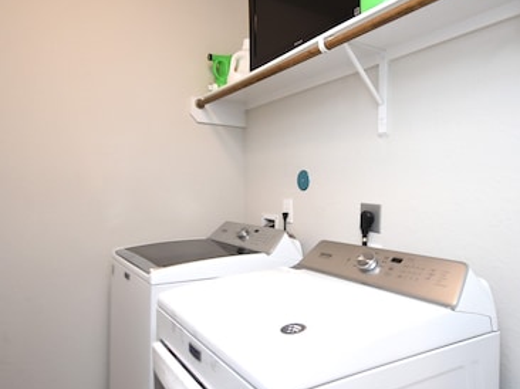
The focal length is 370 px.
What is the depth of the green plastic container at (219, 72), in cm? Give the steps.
Edge pixels: (219, 53), (219, 87)
Real size ≈ 21.1 cm
Size in the image = 87 - 53 = 34 px
Depth = focal length × real size / size in the image = 370 × 21.1 / 34 = 229.6 cm
